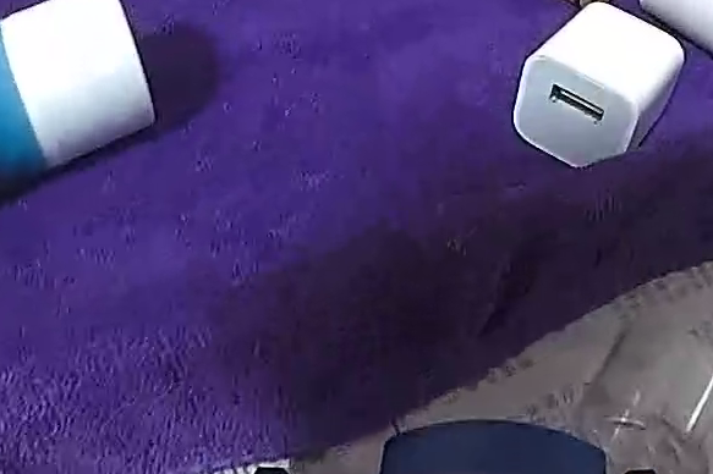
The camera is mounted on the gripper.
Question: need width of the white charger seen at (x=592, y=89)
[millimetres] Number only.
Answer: 29

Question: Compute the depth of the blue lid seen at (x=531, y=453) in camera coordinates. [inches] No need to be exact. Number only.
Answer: 4

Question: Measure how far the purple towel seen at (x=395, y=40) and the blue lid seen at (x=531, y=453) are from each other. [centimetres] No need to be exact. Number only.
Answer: 12

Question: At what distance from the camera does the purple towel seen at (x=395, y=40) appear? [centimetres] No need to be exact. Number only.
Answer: 19

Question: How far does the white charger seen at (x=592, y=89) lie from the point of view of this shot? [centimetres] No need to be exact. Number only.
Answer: 15

